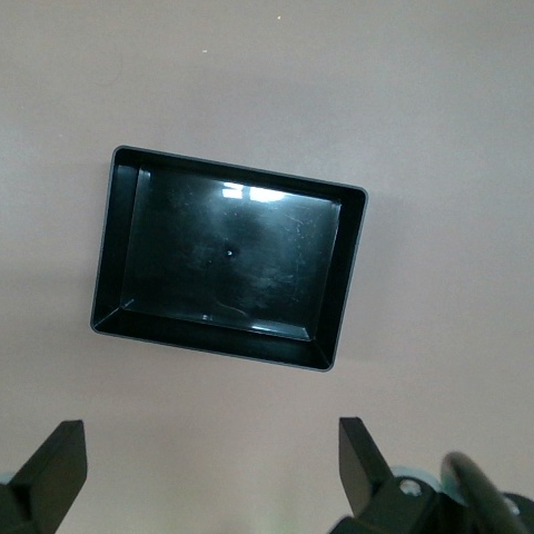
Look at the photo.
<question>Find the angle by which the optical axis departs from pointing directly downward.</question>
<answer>8°.</answer>
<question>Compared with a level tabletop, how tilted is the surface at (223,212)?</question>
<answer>0°.</answer>
